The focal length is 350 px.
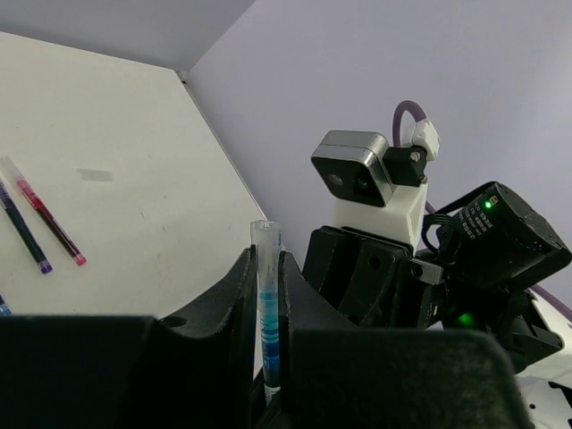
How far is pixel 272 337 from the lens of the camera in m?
0.160

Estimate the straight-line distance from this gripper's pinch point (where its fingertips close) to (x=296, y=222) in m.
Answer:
0.646

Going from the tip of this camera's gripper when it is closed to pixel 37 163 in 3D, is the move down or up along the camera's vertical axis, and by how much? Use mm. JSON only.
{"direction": "up", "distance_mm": 81}

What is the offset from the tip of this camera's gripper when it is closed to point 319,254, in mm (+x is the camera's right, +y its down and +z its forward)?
(26, 4, 58)

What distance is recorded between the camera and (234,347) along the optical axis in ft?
0.259

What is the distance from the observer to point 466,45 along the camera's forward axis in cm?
59.6

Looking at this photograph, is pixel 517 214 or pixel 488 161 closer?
pixel 517 214

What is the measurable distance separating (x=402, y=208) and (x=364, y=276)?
0.153 ft

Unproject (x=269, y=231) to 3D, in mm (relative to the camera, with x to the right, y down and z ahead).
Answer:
(-6, 6, 149)

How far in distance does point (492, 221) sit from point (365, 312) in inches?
4.31

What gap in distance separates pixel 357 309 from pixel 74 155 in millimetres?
434

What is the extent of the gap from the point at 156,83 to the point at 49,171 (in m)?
0.336

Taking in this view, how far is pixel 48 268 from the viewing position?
1.175 ft

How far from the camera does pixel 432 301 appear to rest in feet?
0.709

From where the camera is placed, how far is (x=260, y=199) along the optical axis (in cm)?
81.8

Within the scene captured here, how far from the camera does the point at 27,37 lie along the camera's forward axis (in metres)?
0.486

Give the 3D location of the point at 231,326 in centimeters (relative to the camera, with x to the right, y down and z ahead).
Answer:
(-1.2, 2.4, 7.6)

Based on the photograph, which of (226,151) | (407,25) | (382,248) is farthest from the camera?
(226,151)

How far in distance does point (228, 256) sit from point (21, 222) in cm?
30.5

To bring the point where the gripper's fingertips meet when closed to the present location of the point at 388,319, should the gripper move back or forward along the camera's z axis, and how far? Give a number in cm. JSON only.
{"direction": "forward", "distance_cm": 3.8}

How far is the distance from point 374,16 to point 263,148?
13.32 inches

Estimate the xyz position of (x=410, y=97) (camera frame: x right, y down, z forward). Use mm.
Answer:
(234, -221, 648)

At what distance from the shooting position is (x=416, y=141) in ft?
0.628

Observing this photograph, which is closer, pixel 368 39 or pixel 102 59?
pixel 102 59

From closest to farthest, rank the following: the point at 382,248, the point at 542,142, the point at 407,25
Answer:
the point at 382,248 → the point at 542,142 → the point at 407,25

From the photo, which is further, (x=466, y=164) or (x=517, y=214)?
(x=466, y=164)

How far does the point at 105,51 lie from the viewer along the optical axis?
60.5 centimetres
